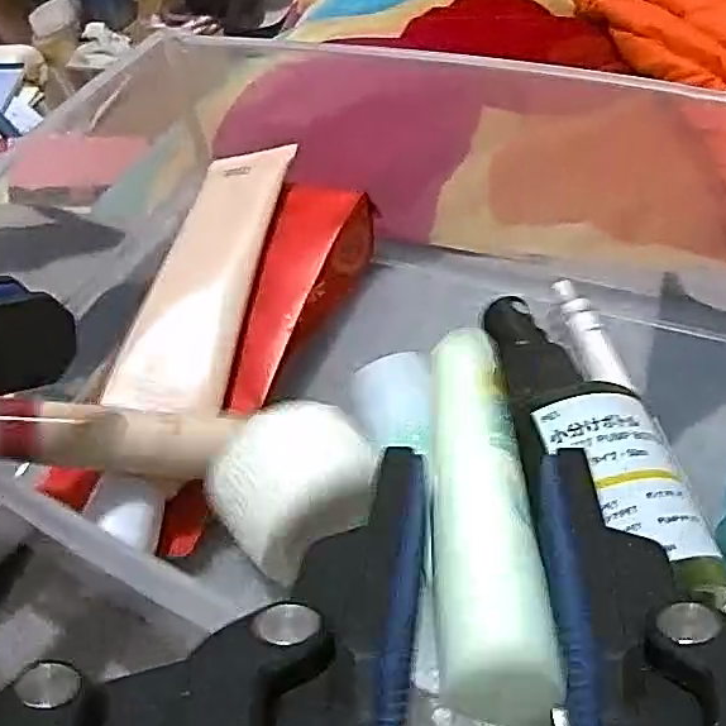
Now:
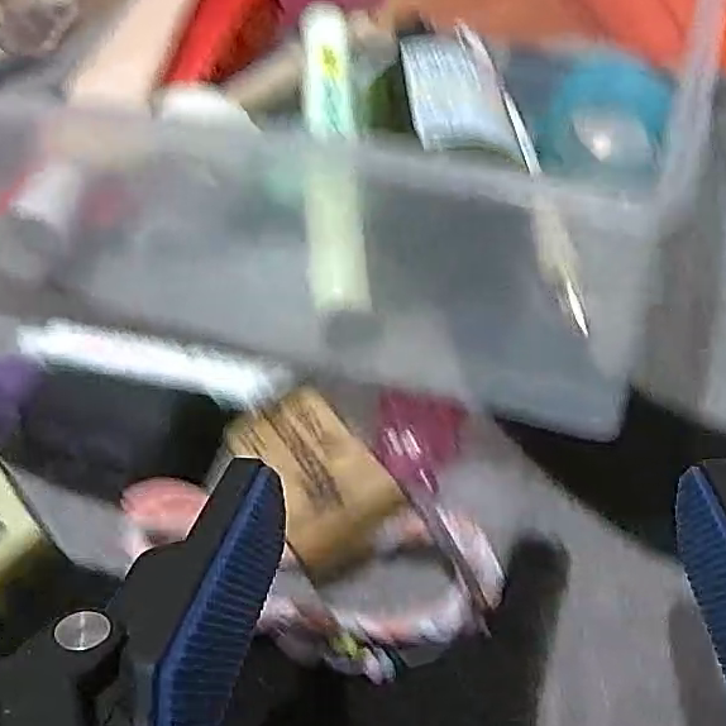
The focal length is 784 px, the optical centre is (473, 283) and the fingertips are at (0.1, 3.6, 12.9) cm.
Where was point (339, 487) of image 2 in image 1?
out of view
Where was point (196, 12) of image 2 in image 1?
[276, 223]
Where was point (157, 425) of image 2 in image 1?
out of view
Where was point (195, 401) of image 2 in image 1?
out of view
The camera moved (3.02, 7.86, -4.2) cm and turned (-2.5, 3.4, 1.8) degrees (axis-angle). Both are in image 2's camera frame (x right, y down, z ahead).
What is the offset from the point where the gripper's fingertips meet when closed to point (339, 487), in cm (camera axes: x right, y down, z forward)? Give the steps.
In image 1: out of view, so can't triangulate
Depth ≈ 14.8 cm
Right of the camera ≈ -2.6 cm
Down from the camera ≈ 4.0 cm
Offset = (right, down, depth) − fingertips = (-2.6, 4.0, 14.8) − (0.1, 3.6, 12.9) = (-2.7, 0.4, 1.9) cm
Would closing now pinch that exact spot? no
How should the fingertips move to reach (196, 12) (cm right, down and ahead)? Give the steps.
In image 1: (276, 223)
Lens distortion: too large to triangulate
Depth ≈ 27.2 cm
Right of the camera ≈ -10.5 cm
Down from the camera ≈ -10.3 cm
Offset = (right, down, depth) − fingertips = (-10.5, -10.3, 27.2) − (0.1, 3.6, 12.9) = (-10.6, -13.9, 14.3) cm
Would closing now pinch that exact spot? no
